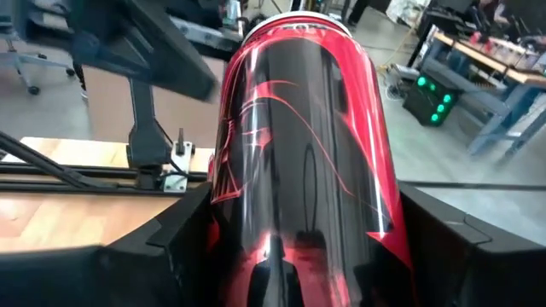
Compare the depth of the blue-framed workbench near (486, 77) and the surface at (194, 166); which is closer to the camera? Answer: Comparing how far the blue-framed workbench near (486, 77) and the surface at (194, 166) are from the camera, the nearer is the surface at (194, 166).
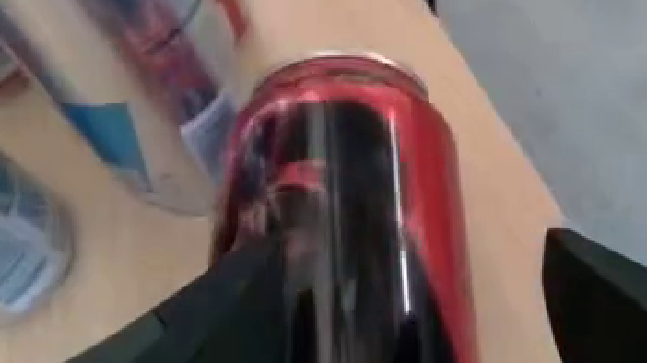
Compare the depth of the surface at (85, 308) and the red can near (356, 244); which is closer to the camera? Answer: Comparing how far the surface at (85, 308) and the red can near (356, 244) are from the camera, the nearer is the red can near (356, 244).
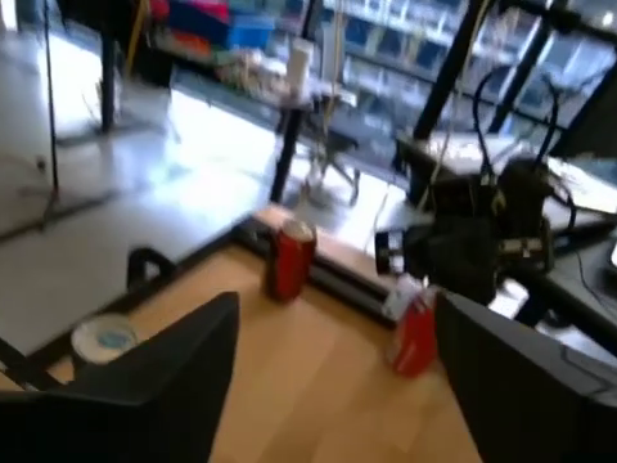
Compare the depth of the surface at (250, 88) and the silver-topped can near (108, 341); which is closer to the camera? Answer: Comparing how far the surface at (250, 88) and the silver-topped can near (108, 341) are from the camera, the nearer is the silver-topped can near (108, 341).
